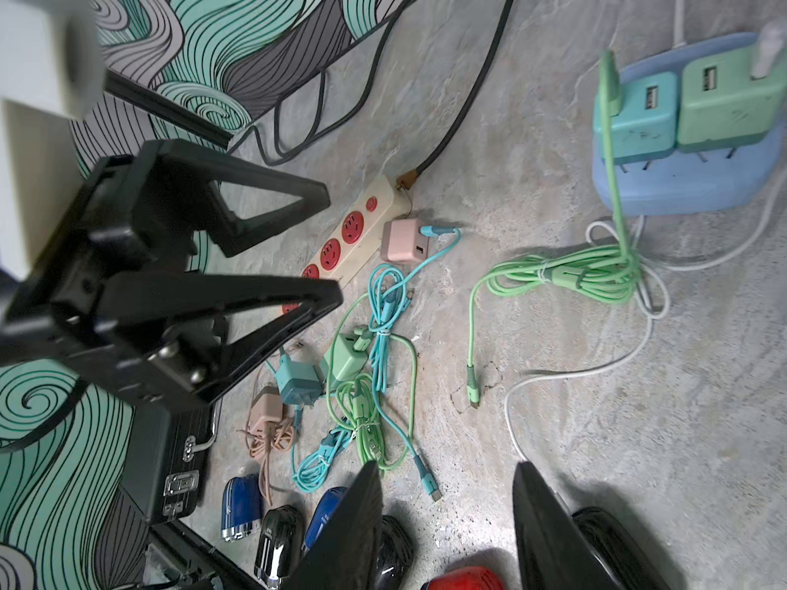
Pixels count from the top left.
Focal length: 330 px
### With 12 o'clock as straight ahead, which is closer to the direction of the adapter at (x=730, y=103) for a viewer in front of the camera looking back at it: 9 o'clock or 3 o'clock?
9 o'clock

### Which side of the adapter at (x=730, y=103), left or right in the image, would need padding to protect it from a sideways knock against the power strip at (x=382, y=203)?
Left

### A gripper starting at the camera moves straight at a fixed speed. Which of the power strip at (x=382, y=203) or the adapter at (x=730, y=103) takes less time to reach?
The adapter

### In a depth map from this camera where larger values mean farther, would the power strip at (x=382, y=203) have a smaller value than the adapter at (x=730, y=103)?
No

